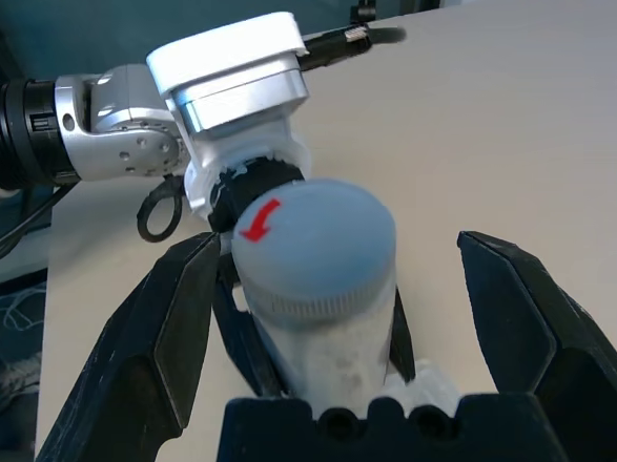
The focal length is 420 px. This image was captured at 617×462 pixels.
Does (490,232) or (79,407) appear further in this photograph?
(490,232)

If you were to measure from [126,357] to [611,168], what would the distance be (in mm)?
475

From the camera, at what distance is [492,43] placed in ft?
2.193

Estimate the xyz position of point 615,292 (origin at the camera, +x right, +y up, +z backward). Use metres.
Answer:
(0.222, -0.044, -0.299)

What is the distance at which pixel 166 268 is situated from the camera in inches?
3.91

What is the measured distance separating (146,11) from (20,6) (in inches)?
10.61

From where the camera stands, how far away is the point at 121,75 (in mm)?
216

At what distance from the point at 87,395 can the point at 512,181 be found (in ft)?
1.355

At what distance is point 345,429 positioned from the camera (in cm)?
6.3

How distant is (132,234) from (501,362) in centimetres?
34.0

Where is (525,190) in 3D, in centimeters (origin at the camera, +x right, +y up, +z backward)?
(20.4, 3.8, -38.9)

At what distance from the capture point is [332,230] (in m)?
0.131

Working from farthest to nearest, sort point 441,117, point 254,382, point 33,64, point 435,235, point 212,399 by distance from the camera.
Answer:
1. point 33,64
2. point 441,117
3. point 435,235
4. point 212,399
5. point 254,382

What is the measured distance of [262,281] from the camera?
0.123 meters

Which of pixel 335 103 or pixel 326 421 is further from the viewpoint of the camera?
pixel 335 103

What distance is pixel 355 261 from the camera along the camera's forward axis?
0.406ft

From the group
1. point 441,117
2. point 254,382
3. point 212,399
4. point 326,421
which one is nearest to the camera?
point 326,421

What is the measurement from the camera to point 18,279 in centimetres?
106.5

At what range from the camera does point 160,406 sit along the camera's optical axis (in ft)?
0.275

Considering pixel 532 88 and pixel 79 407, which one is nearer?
pixel 79 407

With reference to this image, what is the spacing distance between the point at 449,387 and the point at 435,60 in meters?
0.530

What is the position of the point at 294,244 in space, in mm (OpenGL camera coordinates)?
(-4, -4, -128)

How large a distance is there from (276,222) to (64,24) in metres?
1.127
